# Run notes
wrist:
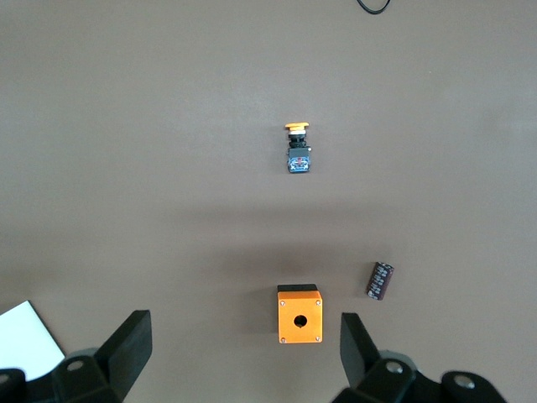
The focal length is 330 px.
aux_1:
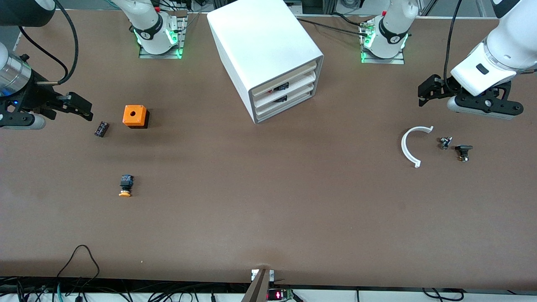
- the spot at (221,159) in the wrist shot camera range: 22 in
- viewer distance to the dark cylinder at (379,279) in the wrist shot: 22 in
